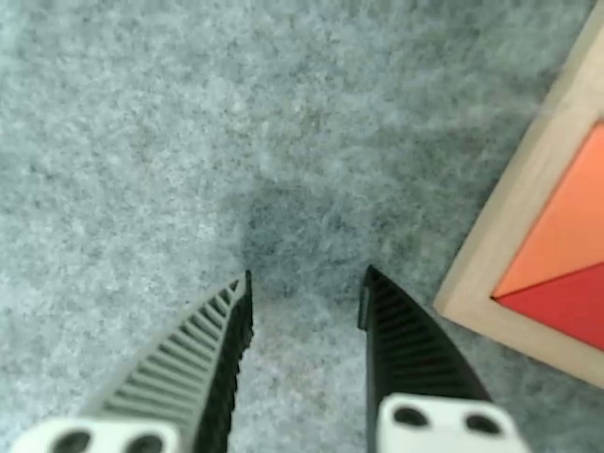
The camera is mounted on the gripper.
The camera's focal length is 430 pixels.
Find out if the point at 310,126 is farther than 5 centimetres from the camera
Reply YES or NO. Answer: YES
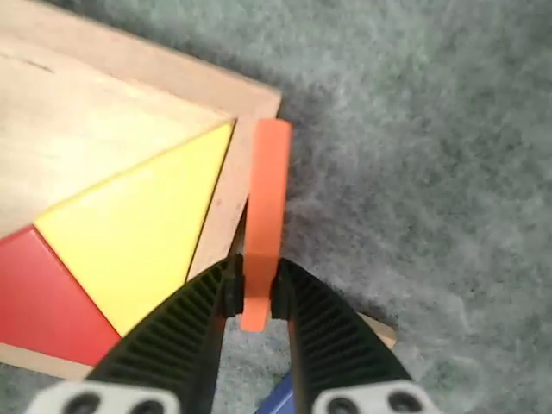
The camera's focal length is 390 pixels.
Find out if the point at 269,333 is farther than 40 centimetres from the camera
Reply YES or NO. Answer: NO
